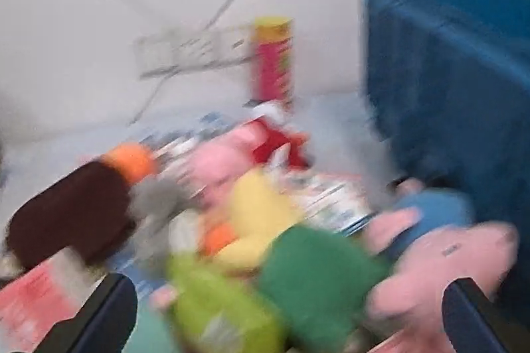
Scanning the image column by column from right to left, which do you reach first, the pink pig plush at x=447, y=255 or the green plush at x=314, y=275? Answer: the pink pig plush
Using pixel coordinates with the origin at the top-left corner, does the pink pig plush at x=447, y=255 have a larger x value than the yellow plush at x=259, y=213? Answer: yes
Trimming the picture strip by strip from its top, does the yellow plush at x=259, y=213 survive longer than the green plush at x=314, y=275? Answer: no
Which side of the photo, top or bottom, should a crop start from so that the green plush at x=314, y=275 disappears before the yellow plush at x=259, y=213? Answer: bottom
